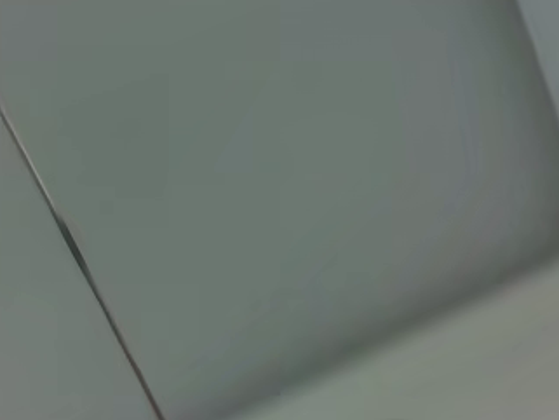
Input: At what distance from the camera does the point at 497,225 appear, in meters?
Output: about 0.808 meters
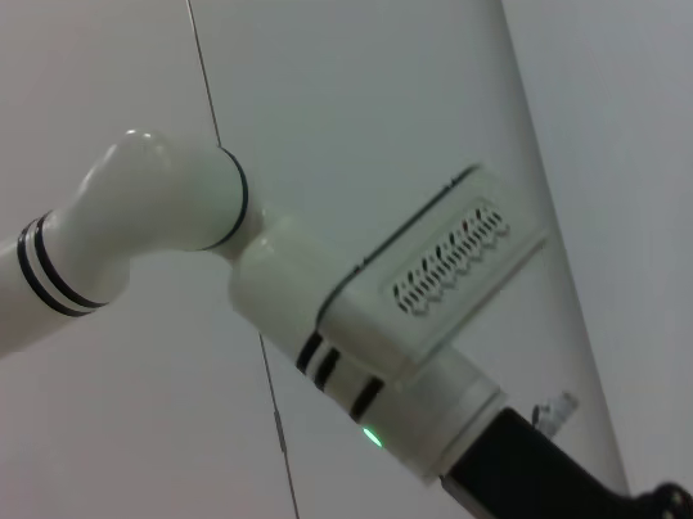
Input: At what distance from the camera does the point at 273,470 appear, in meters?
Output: about 0.781 meters
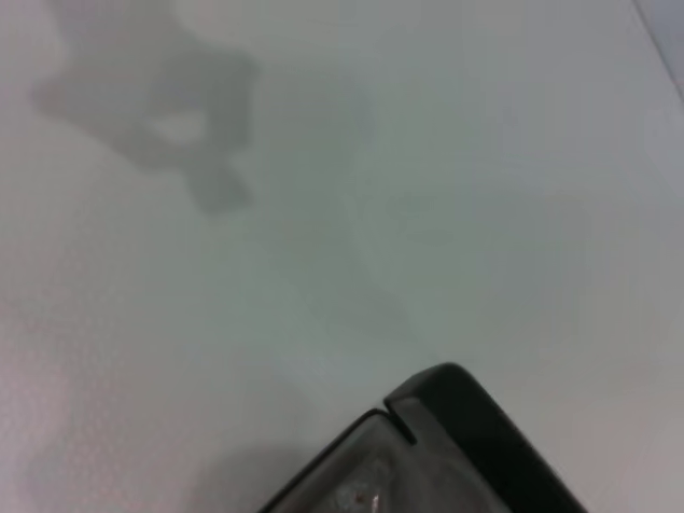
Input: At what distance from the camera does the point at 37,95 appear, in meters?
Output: about 0.250 meters
